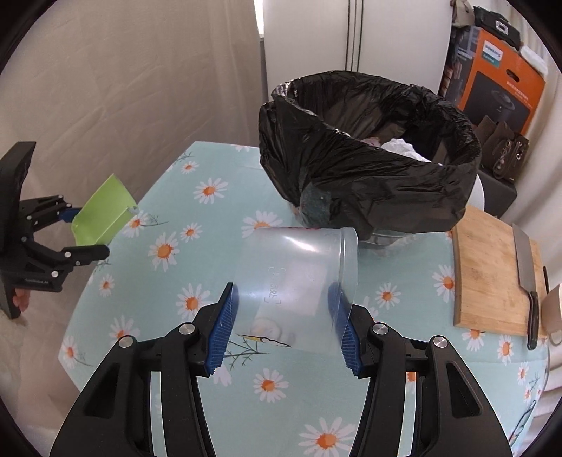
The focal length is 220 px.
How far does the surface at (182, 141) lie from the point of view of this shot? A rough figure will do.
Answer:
68 cm
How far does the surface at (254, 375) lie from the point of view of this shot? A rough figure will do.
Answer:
21 cm
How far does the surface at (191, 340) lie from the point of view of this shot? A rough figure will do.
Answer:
7 cm
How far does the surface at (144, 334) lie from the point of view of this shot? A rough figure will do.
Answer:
23 cm
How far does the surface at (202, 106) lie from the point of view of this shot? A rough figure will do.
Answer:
70 cm
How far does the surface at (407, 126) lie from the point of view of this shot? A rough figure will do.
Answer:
27 cm
